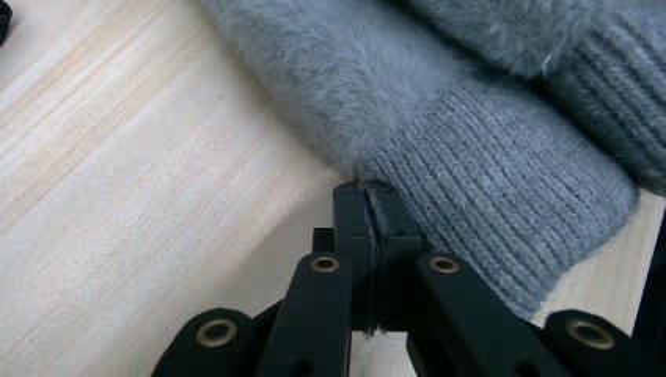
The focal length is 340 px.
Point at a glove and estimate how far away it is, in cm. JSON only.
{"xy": [420, 120], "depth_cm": 9.6}
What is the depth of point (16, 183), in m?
0.103
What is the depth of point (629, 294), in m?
0.130
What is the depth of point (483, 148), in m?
0.091
